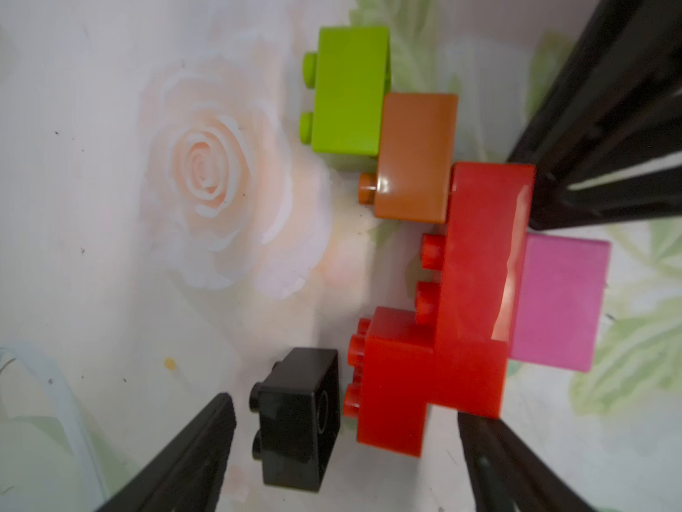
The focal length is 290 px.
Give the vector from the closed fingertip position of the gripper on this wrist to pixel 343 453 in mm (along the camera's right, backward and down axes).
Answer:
(-1, -32, 33)

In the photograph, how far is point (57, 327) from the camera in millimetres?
160

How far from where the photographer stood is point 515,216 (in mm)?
75

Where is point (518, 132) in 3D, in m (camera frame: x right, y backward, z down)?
(0.063, -0.099, -0.041)

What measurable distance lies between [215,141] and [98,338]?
0.116 m

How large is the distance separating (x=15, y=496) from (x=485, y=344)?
11.05 inches

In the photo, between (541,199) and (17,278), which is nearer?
(541,199)

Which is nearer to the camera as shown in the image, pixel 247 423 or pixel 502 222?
pixel 502 222

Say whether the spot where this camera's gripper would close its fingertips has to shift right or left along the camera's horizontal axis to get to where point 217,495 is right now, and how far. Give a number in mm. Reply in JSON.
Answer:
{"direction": "left", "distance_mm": 38}

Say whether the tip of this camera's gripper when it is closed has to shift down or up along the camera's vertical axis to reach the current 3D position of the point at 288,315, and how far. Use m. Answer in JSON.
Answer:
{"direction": "up", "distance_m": 0.024}

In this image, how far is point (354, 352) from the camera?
9.2 centimetres

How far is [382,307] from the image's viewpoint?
0.113m

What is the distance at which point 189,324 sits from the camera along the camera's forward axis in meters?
0.140

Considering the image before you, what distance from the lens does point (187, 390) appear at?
0.145 metres

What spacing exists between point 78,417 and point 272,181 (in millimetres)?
166

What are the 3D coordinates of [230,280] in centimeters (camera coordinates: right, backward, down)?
(-5.0, -13.2, 1.0)

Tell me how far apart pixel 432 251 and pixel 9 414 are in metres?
0.256

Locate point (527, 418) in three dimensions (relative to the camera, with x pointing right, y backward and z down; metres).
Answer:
(0.071, -0.109, 0.058)

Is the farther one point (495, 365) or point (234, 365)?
point (234, 365)

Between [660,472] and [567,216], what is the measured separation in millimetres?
98

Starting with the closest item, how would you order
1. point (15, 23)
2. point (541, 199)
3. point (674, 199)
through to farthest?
point (674, 199) → point (541, 199) → point (15, 23)

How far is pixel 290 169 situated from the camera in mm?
120

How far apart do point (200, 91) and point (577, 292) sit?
0.156 metres

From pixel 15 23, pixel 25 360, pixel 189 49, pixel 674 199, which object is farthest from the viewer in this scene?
pixel 25 360

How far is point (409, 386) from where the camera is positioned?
3.39 inches

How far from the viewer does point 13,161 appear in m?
0.156

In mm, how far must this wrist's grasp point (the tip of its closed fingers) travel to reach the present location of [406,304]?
42
